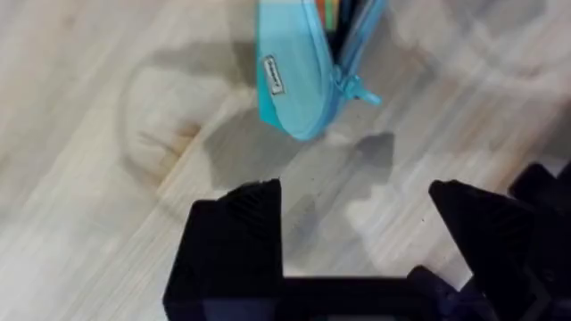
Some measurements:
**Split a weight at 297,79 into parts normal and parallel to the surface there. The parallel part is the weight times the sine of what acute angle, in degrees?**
61°

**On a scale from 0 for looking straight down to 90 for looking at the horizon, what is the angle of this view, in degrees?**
13°

